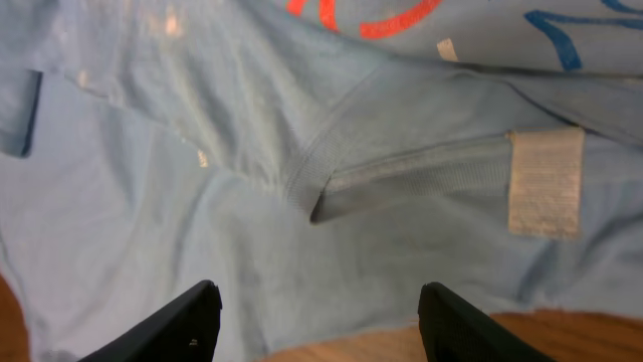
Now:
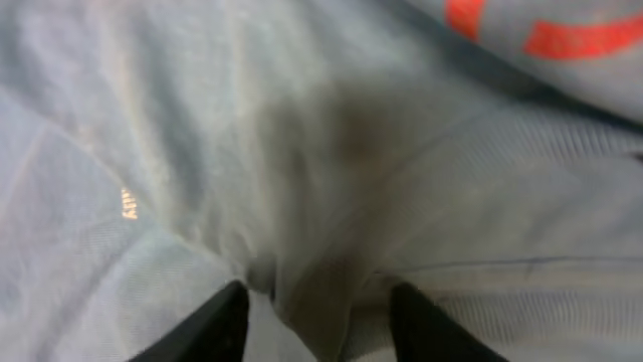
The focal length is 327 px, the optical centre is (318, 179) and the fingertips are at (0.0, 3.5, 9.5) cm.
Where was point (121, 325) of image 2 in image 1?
[212, 226]
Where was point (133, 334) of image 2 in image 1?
[219, 230]
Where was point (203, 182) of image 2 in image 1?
[236, 139]
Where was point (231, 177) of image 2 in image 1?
[249, 133]
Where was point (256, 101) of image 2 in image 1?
[252, 89]
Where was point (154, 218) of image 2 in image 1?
[215, 164]
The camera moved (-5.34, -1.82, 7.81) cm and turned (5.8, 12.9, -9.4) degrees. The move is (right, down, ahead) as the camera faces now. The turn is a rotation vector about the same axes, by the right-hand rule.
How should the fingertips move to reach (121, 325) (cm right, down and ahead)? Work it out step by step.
In image 1: (212, 226)
Lens distortion: small
With the camera's turn undone = (212, 226) rotated by (-5.8, -12.9, 9.4) degrees = (109, 241)
Disparity in y = 241 - 325 = -84 px
Pixels from centre = 241 - 179 = 62 px
Depth = (focal length * move down - pixels from centre * move ahead) / disparity = (327 * (-1.82) - 62 * 7.81) / (-84) = (-595.14 - 484.22) / (-84) = -1079.36 / (-84) = 12.8 cm
Right of the camera = (x - centre x) * depth / focal length = (121 - 318) * 12.8 / 327 = -7.7 cm
Down from the camera = (y - centre y) * depth / focal length = (325 - 179) * 12.8 / 327 = 5.7 cm
Offset = (right, down, depth) - fingertips = (-7.7, 5.7, 12.8) - (0.0, 3.5, 9.5) = (-7.7, 2.2, 3.3) cm
Between the fingers? no
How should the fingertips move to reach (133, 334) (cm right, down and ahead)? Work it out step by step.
In image 1: (219, 230)
Lens distortion: small
With the camera's turn undone = (219, 230) rotated by (-5.8, -12.9, 9.4) degrees = (117, 246)
Disparity in y = 246 - 334 = -88 px
Pixels from centre = 246 - 179 = 67 px
Depth = (focal length * move down - pixels from centre * move ahead) / disparity = (327 * (-1.82) - 67 * 7.81) / (-88) = (-595.14 - 523.27) / (-88) = -1118.41 / (-88) = 12.7 cm
Right of the camera = (x - centre x) * depth / focal length = (133 - 318) * 12.7 / 327 = -7.2 cm
Down from the camera = (y - centre y) * depth / focal length = (334 - 179) * 12.7 / 327 = 6.0 cm
Offset = (right, down, depth) - fingertips = (-7.2, 6.0, 12.7) - (0.0, 3.5, 9.5) = (-7.2, 2.5, 3.2) cm
Between the fingers? no
